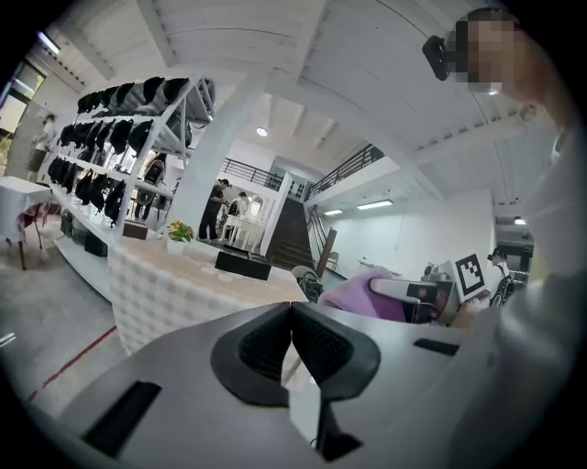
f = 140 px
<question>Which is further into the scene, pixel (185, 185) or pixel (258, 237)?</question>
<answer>That would be pixel (258, 237).</answer>
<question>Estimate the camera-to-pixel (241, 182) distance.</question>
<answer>5.96 m, roughly.</answer>
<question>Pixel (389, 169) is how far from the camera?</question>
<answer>That's 2.04 m.</answer>
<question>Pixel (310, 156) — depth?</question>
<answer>Estimated at 6.50 m.</answer>
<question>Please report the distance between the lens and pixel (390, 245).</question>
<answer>2.92 m or so.</answer>
